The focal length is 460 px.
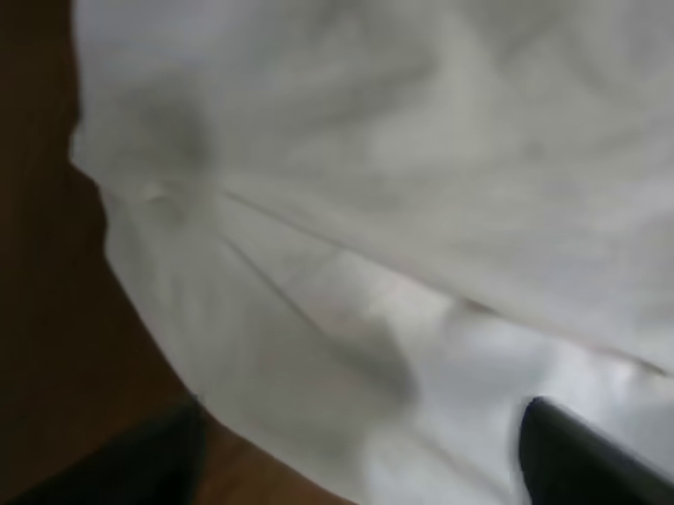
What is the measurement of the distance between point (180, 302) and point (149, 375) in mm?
41

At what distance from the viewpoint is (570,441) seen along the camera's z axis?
7.3cm

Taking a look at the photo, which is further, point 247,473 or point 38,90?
point 38,90

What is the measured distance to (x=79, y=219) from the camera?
0.232m

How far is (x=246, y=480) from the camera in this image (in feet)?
0.677

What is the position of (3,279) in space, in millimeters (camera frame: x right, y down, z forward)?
(-173, 14, 243)

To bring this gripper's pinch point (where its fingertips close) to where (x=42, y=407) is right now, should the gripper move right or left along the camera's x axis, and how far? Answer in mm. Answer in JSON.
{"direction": "left", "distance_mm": 153}

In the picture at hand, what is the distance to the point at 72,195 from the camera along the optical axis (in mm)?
233

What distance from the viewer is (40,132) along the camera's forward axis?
23.9 cm

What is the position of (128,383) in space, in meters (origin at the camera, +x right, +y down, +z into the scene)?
(-0.100, 0.063, 0.223)

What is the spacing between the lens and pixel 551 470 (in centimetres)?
8.0

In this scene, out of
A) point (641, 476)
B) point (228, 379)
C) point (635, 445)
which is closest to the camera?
point (641, 476)

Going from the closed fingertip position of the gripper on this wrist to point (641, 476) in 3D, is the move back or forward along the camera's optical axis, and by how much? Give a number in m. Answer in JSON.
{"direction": "back", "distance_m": 0.037}

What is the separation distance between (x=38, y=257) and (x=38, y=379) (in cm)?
6.2

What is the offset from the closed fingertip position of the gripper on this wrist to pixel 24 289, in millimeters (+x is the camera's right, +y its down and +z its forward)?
(-164, -15, 145)

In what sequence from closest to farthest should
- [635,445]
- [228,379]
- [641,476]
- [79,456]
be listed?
1. [641,476]
2. [635,445]
3. [228,379]
4. [79,456]

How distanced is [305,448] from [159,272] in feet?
0.337

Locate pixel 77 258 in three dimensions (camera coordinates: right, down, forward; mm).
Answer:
(-128, 3, 232)

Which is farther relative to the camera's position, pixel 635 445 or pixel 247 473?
pixel 247 473

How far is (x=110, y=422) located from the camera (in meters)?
0.226

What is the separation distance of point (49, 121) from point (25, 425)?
0.156 meters

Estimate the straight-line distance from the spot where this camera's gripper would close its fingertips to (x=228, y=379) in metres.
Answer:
0.123

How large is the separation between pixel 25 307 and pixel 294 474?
0.528ft

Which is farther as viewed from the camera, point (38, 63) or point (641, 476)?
point (38, 63)

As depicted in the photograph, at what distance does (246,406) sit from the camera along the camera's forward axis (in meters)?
0.202

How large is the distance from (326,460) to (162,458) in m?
0.131

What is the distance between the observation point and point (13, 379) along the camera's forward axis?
0.790 ft
